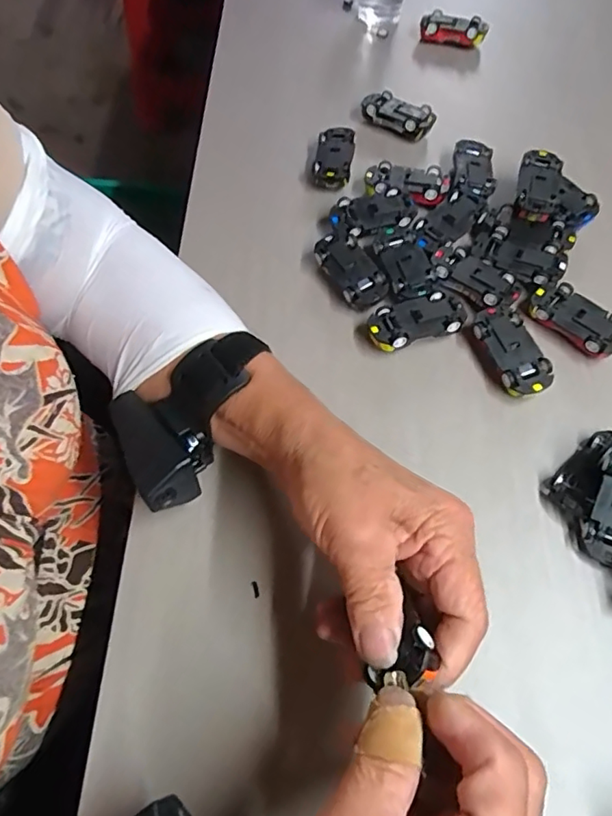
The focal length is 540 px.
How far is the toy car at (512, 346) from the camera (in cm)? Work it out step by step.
Edges: (481, 311), (536, 393)
Physical span ≈ 6.5 cm
Span in pixels = √((536 − 481)² + (393 − 311)²) = 99 px
Depth = focal length × physical span / span in pixels = 540 × 6.5 / 99 = 35.5 cm
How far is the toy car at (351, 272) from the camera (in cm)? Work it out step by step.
Edges: (323, 237), (376, 305)
Physical span ≈ 6.1 cm
Span in pixels = √((376 − 323)² + (305 − 237)²) = 86 px
Depth = focal length × physical span / span in pixels = 540 × 6.1 / 86 = 38.3 cm
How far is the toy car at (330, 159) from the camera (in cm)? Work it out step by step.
Edges: (338, 127), (327, 189)
Physical span ≈ 5.2 cm
Span in pixels = √((338 − 327)² + (189 − 127)²) = 63 px
Depth = focal length × physical span / span in pixels = 540 × 5.2 / 63 = 44.6 cm
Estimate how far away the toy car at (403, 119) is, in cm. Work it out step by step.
Edges: (363, 99), (431, 128)
Physical span ≈ 6.4 cm
Span in pixels = √((431 − 363)² + (128 − 99)²) = 74 px
Depth = focal length × physical span / span in pixels = 540 × 6.4 / 74 = 46.7 cm
